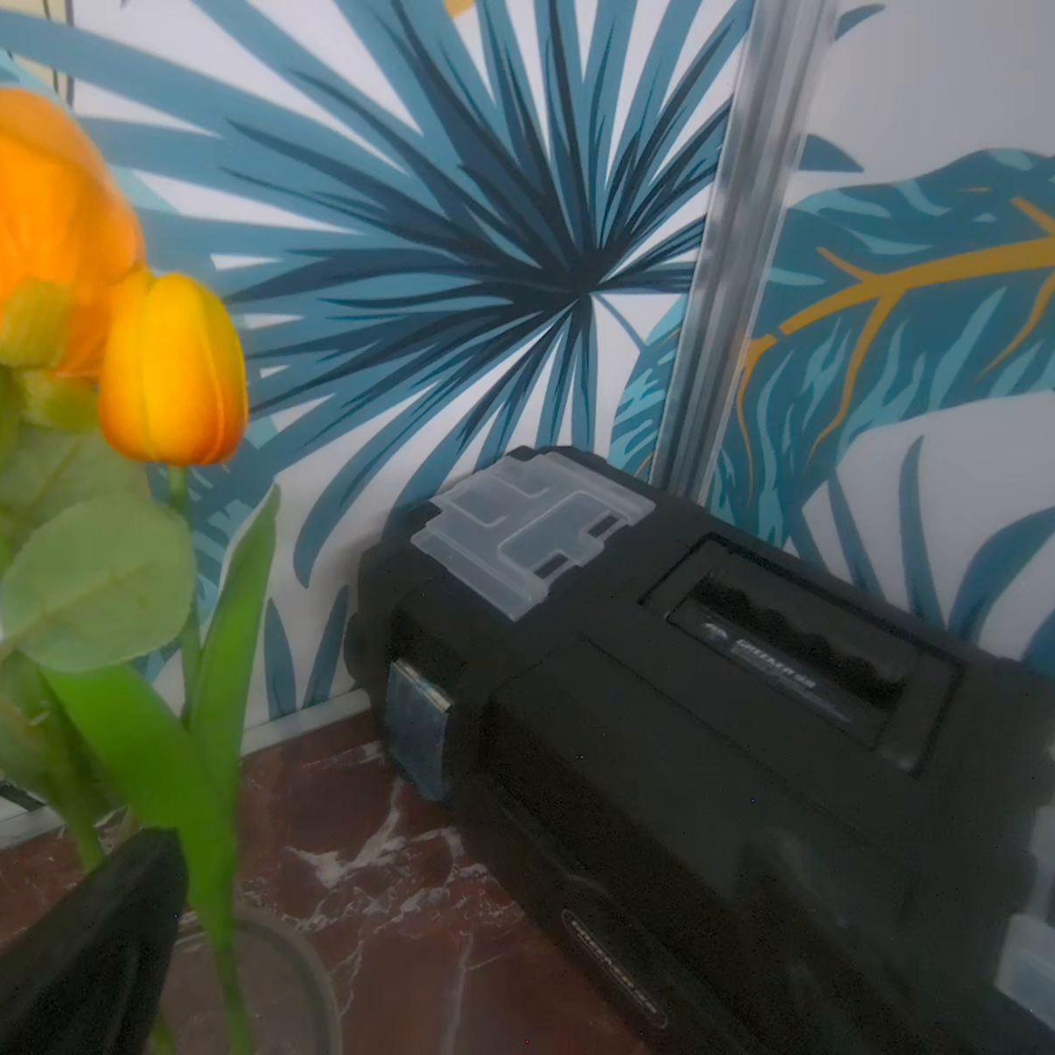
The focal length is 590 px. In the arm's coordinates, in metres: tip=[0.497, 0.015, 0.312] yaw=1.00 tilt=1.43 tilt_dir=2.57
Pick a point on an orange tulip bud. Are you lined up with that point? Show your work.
Orange tulip bud: at (172, 364)
Spot straight below the gripper: below the picture
Gap right in the picture ≈ -0.067 m
Gap up in the picture ≈ 0.086 m
Picture right, in the arm's axes = (cos(yaw), sin(yaw)) = (cos(1.00), sin(1.00)) = (0.540, 0.841)
Picture up, in the arm's axes = (-sin(yaw), cos(yaw)) = (-0.841, 0.540)
Move = gap right · picture right + gap up · picture up = -0.067 · (0.540, 0.841) + 0.086 · (-0.841, 0.540) = (-0.109, -0.010) m
Goal = tip + move = (0.497, 0.015) + (-0.109, -0.010) = (0.388, 0.005) m
Length of the move = √((-0.109)² + (-0.010)²) = 0.109 m
Lined up (within 0.02 m)? 0.109 ≥ 0.02, so no
